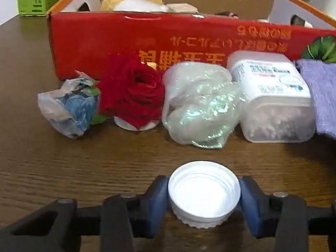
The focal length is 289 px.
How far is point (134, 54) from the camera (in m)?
0.271
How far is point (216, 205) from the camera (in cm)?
14.5
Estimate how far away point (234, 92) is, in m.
0.203
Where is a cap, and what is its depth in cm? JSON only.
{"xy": [203, 195], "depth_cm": 14.8}
